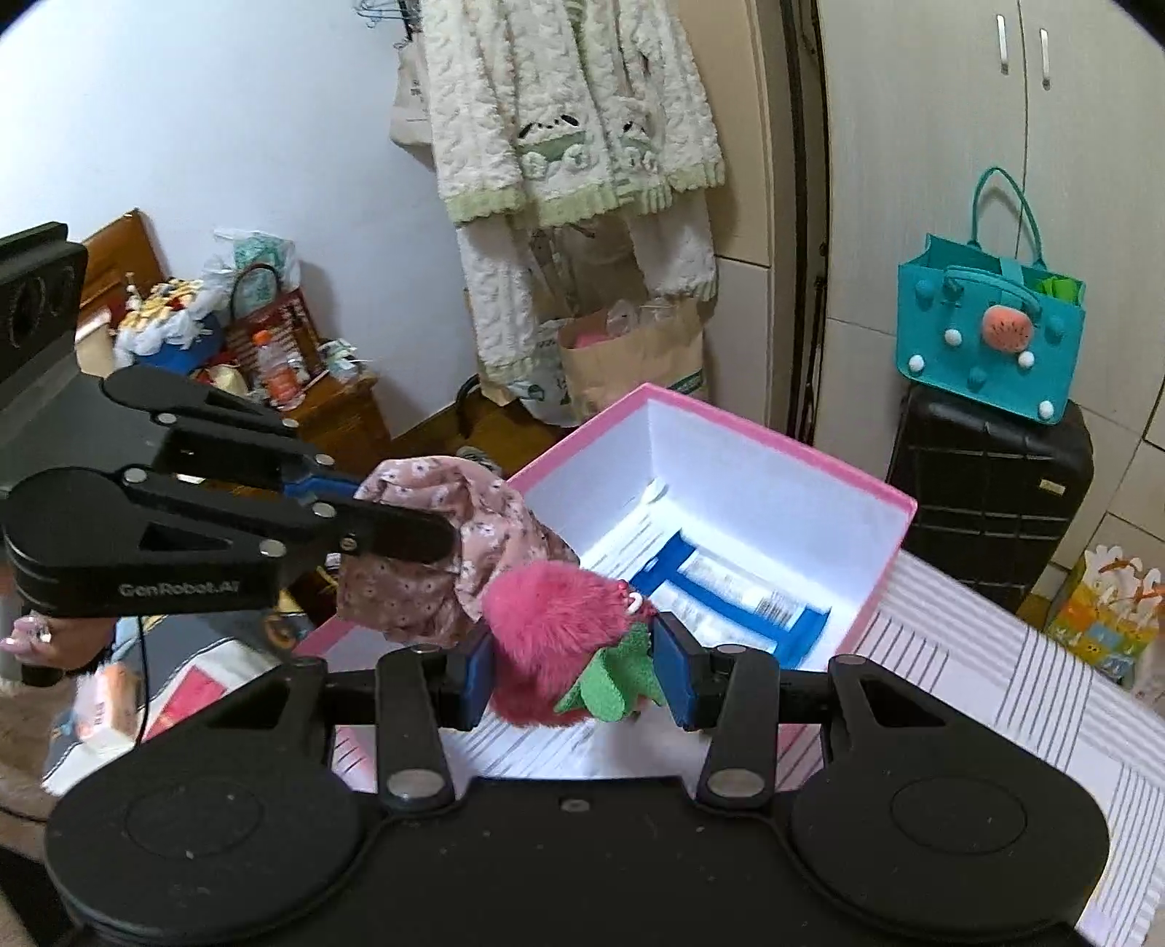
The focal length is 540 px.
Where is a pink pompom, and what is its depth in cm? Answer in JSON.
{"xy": [547, 613], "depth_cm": 13.7}
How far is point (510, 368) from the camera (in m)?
1.027
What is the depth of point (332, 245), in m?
1.186
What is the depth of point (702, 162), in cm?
86.7
